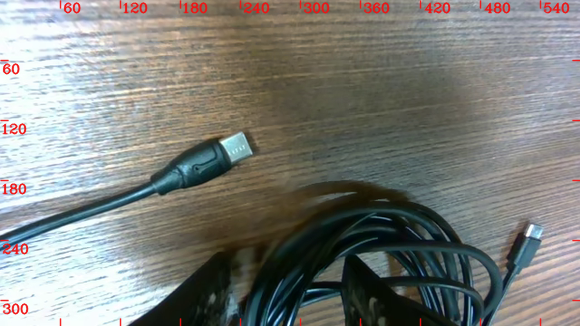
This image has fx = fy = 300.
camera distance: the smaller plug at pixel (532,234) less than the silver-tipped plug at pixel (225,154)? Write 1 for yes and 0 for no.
0
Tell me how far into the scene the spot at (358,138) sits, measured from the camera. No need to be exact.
10 cm.
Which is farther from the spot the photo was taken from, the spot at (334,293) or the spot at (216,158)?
The spot at (334,293).
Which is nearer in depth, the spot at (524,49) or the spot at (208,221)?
The spot at (208,221).
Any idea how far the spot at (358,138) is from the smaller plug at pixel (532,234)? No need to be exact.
12 cm.
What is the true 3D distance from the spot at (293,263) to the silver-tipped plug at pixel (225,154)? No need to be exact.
4 cm.
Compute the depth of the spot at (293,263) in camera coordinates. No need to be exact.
10 cm.
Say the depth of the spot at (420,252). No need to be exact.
12 cm.
